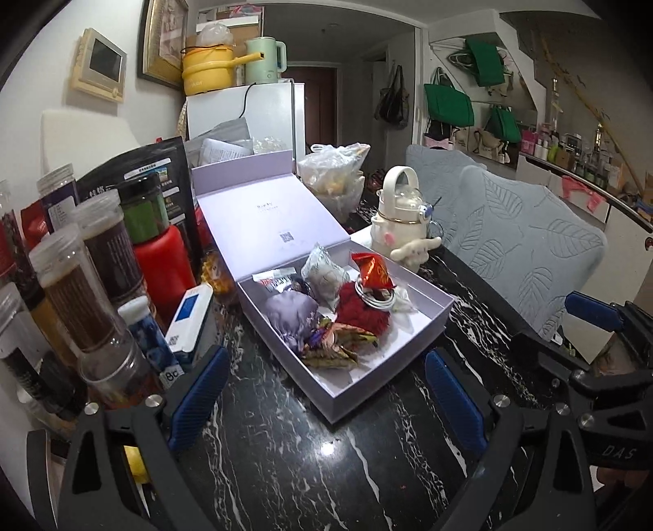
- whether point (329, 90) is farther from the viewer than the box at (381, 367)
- yes
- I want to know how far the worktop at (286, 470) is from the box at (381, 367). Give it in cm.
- about 14.5 cm
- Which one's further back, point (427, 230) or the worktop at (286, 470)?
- point (427, 230)
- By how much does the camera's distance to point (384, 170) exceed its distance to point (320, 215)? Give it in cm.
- about 199.9 cm
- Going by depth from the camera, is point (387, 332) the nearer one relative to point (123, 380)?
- no
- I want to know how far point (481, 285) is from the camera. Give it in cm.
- about 43.5 cm
